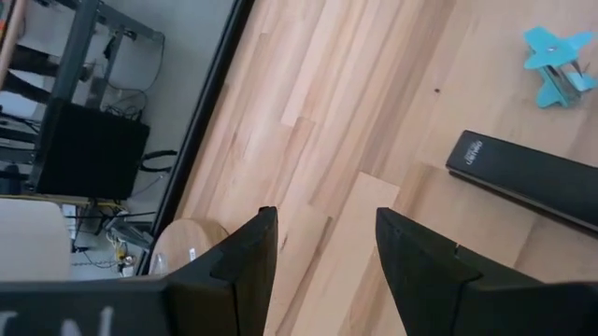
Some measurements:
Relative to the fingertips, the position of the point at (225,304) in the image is lower.
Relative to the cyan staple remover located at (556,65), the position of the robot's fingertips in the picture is lower.
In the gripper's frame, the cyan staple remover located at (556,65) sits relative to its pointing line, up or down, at 0.054 metres up.
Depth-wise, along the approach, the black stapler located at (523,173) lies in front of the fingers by 0.066 metres.
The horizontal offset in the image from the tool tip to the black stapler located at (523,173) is 0.118 metres to the right.
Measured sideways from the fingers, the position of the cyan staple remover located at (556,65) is 0.138 metres to the right.
